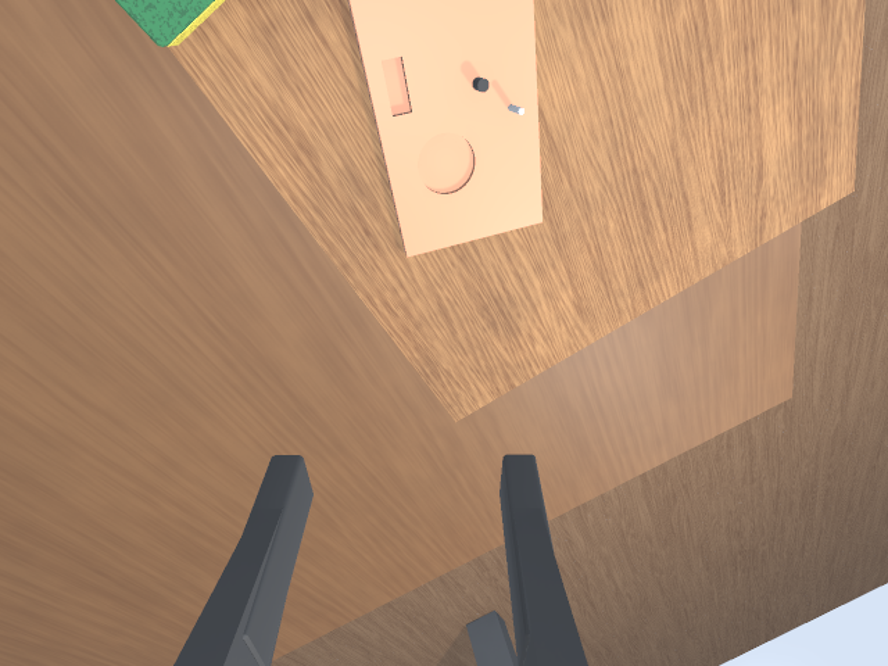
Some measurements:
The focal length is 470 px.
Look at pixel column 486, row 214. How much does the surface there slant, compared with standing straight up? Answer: 90 deg
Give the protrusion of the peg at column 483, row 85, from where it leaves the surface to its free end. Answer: 0.01 meters
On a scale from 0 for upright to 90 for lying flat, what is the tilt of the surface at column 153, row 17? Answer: 90 deg
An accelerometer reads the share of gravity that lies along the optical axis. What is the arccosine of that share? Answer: 35 deg
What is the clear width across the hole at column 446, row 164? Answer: 0.04 meters
